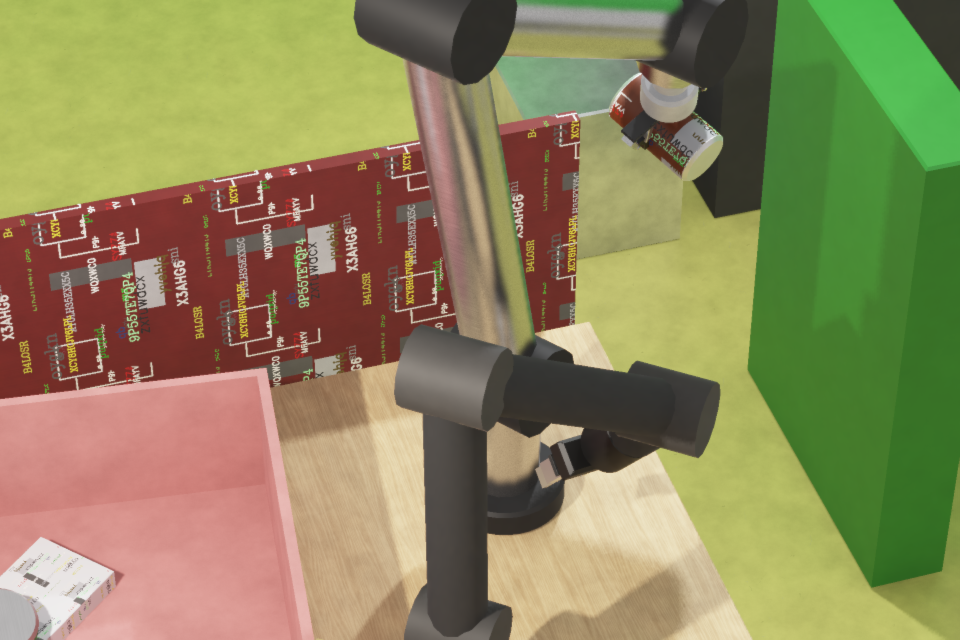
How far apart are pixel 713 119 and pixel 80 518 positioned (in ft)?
6.76

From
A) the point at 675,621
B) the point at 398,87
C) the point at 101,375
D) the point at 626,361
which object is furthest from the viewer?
the point at 398,87

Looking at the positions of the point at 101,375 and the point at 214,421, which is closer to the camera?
the point at 214,421

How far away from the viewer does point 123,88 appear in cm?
533.2

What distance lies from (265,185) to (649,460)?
1.786ft

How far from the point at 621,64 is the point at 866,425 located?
92.9cm

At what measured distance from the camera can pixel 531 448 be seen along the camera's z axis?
3.09 m

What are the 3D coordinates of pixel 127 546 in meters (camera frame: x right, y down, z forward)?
(-0.393, 0.252, 3.111)

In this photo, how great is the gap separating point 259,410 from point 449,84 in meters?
0.61

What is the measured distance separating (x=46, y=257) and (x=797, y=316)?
62.56 inches

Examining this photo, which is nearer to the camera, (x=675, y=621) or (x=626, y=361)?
(x=675, y=621)

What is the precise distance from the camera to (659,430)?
9.102 ft

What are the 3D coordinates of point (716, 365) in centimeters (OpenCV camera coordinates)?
(40.1, 7.7, 473.8)

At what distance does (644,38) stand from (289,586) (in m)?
0.68

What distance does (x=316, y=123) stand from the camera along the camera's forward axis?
524.8 centimetres

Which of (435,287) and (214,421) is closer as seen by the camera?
(214,421)

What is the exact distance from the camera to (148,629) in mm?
3017

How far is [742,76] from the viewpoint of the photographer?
4.83 meters

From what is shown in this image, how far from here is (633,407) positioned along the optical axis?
2.72m

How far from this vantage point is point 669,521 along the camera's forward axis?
10.312 feet

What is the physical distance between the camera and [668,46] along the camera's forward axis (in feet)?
9.43

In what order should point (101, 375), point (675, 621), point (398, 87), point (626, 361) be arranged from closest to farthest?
point (675, 621)
point (101, 375)
point (626, 361)
point (398, 87)

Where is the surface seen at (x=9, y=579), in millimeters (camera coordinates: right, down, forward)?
(-512, 282, 3038)
